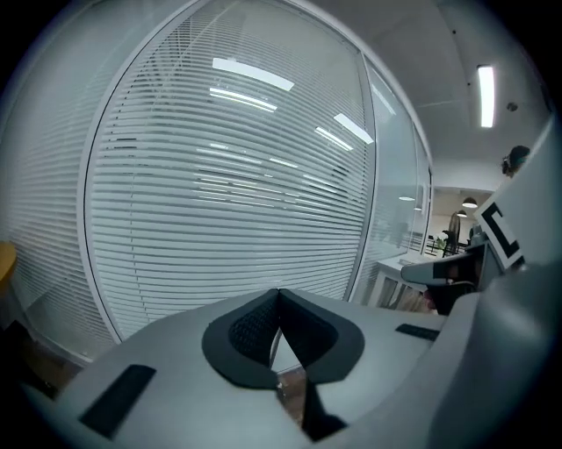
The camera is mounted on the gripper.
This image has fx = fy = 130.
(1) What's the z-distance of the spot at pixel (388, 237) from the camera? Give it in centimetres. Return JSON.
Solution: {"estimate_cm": 69.8}
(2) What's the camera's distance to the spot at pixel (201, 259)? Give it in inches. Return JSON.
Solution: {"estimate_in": 11.1}
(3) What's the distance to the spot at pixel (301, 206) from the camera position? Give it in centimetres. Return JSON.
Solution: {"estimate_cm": 37.9}
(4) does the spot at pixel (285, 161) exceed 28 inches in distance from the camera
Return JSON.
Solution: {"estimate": false}
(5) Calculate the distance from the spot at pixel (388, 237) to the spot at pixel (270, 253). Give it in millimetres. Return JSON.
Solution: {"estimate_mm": 785}
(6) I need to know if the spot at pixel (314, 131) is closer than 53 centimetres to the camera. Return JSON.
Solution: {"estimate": true}
